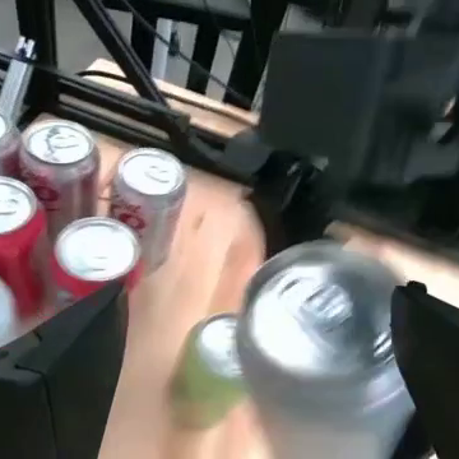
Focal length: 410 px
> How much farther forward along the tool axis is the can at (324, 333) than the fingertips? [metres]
0.018
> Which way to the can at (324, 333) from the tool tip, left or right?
right
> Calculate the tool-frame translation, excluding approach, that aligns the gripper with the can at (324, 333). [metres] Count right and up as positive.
(0.022, -0.022)
